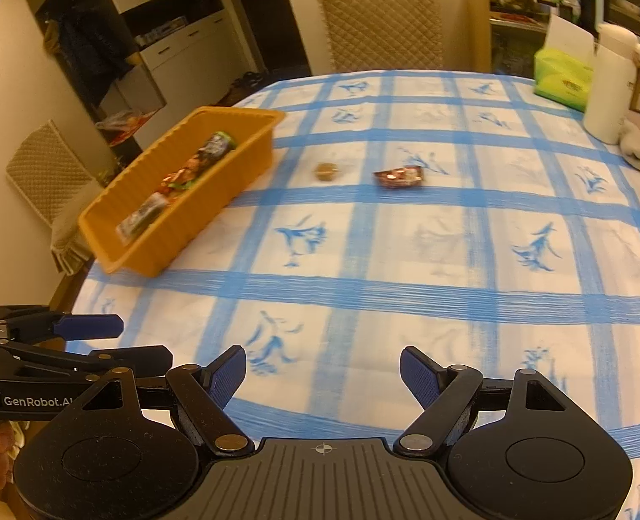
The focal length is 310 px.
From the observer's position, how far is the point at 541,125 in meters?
0.336

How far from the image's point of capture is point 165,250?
1.024ft

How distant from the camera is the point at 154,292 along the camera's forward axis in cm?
31.4

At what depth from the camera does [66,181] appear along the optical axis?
4.577ft

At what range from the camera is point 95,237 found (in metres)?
0.309

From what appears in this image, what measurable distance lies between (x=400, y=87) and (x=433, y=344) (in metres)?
0.436

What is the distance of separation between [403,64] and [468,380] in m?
1.190

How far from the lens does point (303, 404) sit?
209mm

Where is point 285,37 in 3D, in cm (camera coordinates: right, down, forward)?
(-34.0, -217.4, 250.0)

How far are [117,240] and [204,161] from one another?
166 millimetres

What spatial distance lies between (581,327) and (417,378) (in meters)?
0.184

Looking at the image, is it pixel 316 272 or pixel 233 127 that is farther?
pixel 233 127

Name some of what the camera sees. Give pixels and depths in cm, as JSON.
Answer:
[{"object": "quilted chair", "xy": [383, 26], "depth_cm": 87.5}, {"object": "orange tray", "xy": [244, 174], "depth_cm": 35.9}]

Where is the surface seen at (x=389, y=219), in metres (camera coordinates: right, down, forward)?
(0.066, -0.039, 0.293)

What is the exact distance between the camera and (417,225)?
281 millimetres

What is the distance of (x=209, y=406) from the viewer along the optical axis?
0.068 m

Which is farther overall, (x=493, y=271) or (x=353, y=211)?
(x=353, y=211)

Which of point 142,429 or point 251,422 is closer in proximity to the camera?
point 142,429
